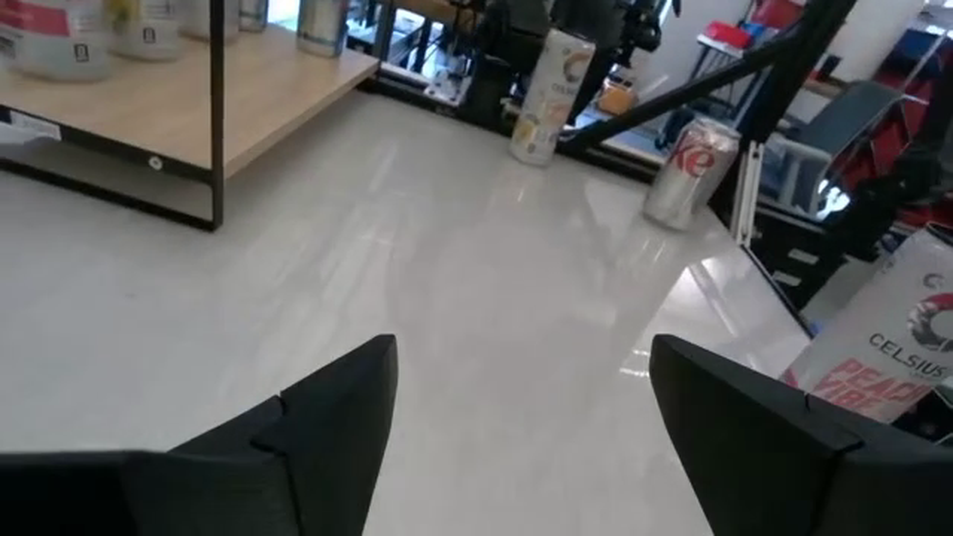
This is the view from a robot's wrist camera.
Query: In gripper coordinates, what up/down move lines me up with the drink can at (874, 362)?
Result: Down by 7.7 centimeters.
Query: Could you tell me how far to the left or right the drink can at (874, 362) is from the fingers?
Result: Right by 20.1 centimeters.
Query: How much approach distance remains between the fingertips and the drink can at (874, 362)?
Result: 12.9 centimeters.
